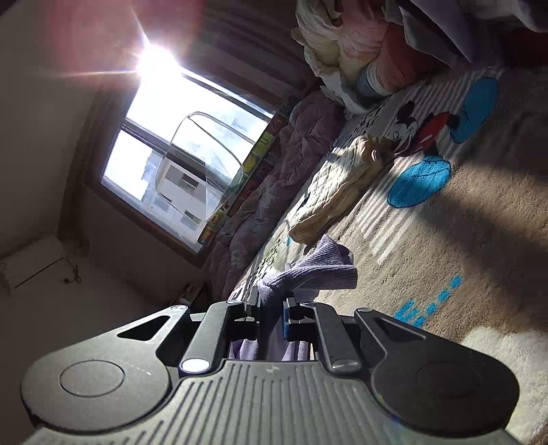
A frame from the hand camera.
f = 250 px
Work out how far point 239,85 is from the camera's viewpoint.
=> 1.64 m.
Work out how far point 103,46 is from the camera's viewpoint.
=> 1.24 m.
Work out how far point 364,302 is from the camera's viewpoint.
=> 0.23 m.
Work out how far point 337,123 is from the camera's viewpoint.
=> 1.25 m.
